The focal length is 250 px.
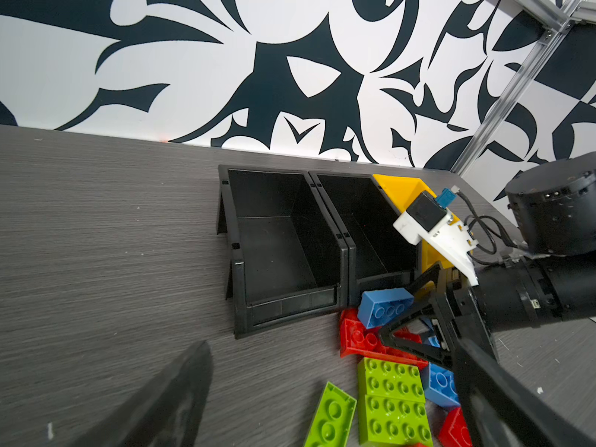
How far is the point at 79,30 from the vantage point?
1.243 ft

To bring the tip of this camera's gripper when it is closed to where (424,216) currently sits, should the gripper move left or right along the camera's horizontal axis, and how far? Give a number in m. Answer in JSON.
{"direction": "right", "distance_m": 0.115}

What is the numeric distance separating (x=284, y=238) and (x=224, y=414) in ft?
0.654

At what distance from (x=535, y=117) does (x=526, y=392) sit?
0.847 metres

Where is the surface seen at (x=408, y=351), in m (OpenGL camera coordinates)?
(0.115, -0.123, -0.249)

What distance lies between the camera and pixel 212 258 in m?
0.327

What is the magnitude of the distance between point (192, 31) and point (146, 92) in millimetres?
122

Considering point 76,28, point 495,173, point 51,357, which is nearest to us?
point 51,357

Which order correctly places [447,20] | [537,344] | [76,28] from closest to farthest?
[537,344] → [76,28] → [447,20]

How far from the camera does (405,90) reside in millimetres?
563

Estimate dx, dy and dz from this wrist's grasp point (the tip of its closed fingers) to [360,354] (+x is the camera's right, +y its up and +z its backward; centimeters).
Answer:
(5.7, -8.3, -17.2)

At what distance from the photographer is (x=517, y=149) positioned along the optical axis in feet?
2.072

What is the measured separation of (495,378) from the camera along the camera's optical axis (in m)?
0.067

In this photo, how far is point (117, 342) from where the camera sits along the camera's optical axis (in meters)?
0.246

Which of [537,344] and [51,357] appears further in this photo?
[537,344]

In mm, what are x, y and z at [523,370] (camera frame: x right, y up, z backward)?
(310, -189, -314)

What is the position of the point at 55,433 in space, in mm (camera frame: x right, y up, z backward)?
(-165, -135, -201)

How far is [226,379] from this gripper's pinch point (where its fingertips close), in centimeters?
18.5

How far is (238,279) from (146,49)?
387mm

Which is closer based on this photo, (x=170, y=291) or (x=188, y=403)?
(x=188, y=403)

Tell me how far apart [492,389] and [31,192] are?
460mm

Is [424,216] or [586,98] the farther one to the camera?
[586,98]

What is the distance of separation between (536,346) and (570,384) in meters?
0.052

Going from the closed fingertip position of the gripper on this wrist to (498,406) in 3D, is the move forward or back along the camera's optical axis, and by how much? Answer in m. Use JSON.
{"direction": "back", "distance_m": 0.030}

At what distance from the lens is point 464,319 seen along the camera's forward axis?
20.4 centimetres

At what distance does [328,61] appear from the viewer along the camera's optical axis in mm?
481

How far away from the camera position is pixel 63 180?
1.181ft
